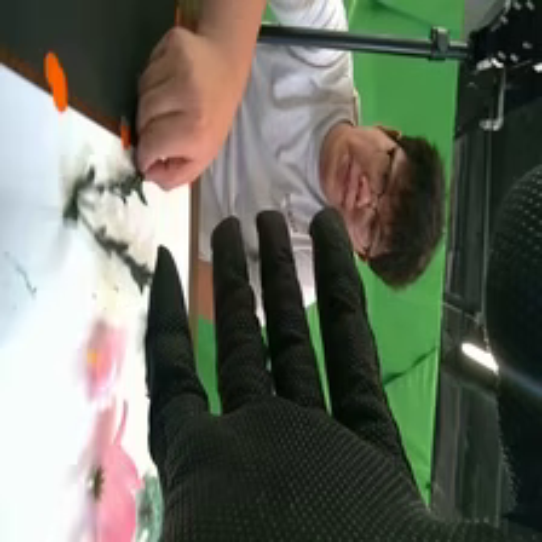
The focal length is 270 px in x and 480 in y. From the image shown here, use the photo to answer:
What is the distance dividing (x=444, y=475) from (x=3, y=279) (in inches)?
133.09

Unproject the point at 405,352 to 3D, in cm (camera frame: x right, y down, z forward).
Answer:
(73.4, 26.0, 151.8)

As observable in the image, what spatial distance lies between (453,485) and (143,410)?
123.91 inches

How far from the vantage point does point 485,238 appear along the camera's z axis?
8.657 ft

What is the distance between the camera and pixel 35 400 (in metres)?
0.18

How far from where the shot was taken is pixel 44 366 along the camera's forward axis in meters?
0.19

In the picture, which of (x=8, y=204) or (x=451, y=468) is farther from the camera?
(x=451, y=468)

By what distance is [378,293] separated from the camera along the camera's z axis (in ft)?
5.01

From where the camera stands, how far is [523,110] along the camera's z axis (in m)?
2.35

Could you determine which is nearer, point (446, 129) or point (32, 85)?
point (32, 85)

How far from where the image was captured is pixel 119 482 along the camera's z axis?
239mm

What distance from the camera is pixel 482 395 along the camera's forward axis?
7.982ft

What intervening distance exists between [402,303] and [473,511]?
5.697ft

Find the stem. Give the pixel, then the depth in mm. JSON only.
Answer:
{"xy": [105, 238], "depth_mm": 250}

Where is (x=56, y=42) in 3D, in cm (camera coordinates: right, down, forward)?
(-15.5, -9.1, 19.3)

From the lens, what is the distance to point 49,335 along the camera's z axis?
0.633ft

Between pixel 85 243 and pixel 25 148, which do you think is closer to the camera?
pixel 25 148

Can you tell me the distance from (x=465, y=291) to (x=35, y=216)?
3.47 meters
